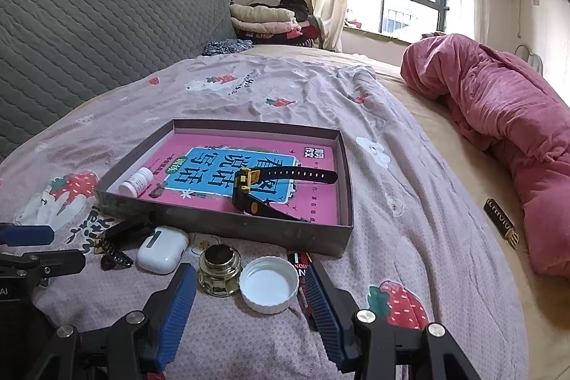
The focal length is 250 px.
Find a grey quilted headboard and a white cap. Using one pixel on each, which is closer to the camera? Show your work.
Grey quilted headboard: at (103, 38), depth: about 66.1 cm
White cap: at (269, 281), depth: about 21.6 cm
Comparison: 21.6 < 66.1
Answer: white cap
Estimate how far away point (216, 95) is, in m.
0.609
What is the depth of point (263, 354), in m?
0.167
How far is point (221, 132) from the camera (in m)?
0.429
